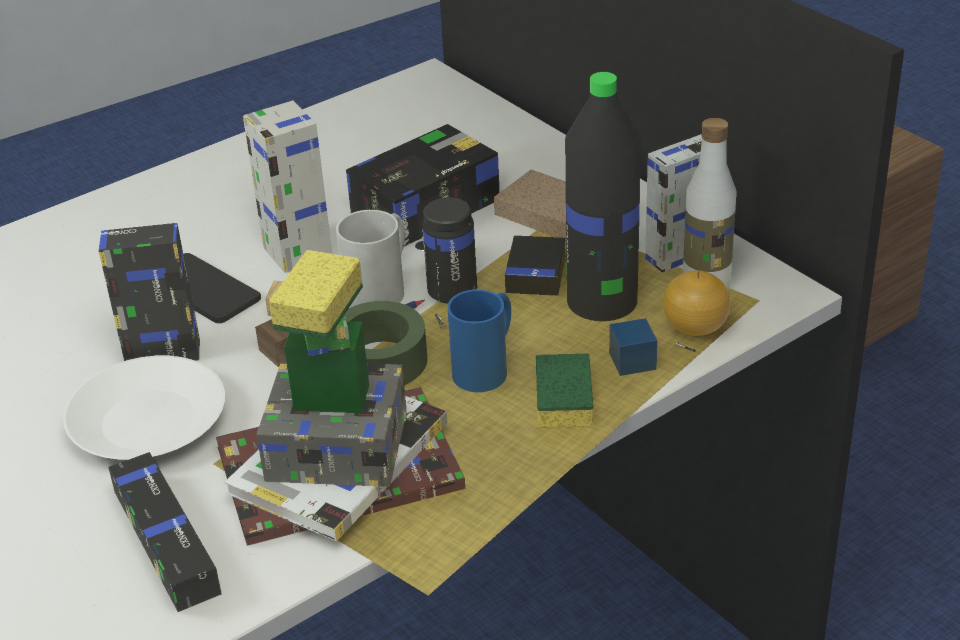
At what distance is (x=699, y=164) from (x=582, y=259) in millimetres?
179

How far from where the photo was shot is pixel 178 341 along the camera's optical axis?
6.028ft

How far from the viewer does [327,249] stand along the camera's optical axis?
201.3 centimetres

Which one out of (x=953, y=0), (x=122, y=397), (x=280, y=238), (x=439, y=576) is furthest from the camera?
(x=953, y=0)

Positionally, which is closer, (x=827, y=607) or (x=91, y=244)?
(x=91, y=244)

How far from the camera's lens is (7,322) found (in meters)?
1.938

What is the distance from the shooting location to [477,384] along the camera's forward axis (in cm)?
177.9

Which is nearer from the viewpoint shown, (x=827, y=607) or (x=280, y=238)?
(x=280, y=238)

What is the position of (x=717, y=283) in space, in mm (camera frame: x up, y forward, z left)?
(43, 1822, -282)

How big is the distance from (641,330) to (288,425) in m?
0.445

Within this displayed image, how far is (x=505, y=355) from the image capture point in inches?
70.30

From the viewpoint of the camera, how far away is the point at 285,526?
160.4cm

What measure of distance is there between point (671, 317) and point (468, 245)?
263 mm

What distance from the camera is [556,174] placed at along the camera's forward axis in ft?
7.100

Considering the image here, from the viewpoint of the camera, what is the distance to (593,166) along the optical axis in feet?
5.756

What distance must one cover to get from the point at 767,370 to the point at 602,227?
17.80 inches

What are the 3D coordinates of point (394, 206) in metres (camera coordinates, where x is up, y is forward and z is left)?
(0.147, 1.992, 0.111)
